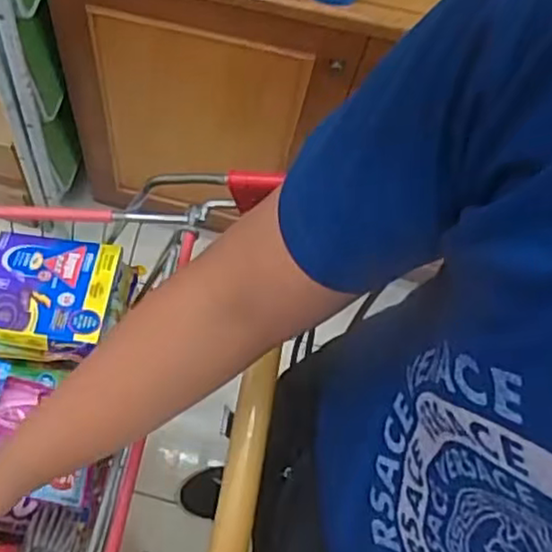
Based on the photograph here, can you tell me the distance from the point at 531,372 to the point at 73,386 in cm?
31.0

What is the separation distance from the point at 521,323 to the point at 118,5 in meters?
0.896

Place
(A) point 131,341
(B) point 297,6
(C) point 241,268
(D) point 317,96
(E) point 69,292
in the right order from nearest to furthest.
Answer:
1. (C) point 241,268
2. (A) point 131,341
3. (E) point 69,292
4. (B) point 297,6
5. (D) point 317,96

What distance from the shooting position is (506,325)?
0.843 feet

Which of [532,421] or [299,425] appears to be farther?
[299,425]

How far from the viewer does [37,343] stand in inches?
25.74

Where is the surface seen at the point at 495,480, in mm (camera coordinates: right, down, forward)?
(90, 85, 299)

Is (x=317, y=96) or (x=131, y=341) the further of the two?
(x=317, y=96)

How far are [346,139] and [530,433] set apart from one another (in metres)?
0.155

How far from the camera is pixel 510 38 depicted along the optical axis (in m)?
0.236

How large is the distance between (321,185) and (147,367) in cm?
18.4

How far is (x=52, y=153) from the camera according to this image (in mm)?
1322

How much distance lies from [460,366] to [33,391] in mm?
485

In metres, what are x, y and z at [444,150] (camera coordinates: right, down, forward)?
(0.066, -0.050, 0.276)

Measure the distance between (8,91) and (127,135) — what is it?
0.335 m

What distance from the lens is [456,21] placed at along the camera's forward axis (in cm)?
26.1

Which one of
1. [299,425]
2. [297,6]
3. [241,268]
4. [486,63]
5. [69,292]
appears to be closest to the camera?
[486,63]

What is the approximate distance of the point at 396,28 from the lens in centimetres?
92.3

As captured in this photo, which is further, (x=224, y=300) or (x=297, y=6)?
(x=297, y=6)

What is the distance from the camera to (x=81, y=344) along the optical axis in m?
0.659

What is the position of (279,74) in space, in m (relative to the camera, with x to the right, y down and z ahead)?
(0.004, -0.322, 1.068)

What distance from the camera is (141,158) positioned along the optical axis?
143.9 centimetres

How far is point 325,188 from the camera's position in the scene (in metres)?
0.342
